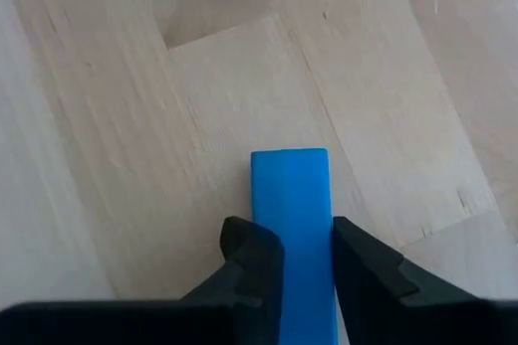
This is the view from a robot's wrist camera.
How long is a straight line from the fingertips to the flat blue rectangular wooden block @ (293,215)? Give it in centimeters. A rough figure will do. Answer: My estimate: 2 cm.
